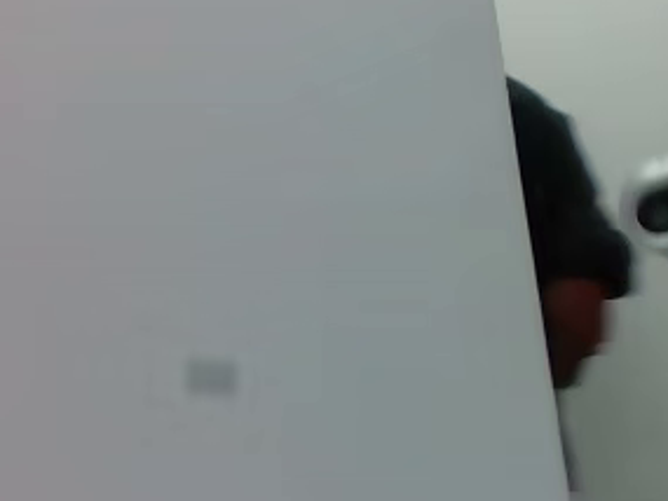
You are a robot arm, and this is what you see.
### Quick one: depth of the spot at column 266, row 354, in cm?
Depth: 79.3 centimeters.

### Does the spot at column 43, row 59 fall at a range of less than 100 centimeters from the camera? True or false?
True.

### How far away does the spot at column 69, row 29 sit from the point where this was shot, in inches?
It's about 30.9 inches away.

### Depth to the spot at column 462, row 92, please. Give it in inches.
31.2 inches.

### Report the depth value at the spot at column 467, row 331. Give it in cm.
Estimated at 79.6 centimeters.

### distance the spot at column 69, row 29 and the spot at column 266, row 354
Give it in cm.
Around 20.6 centimeters, point to point.

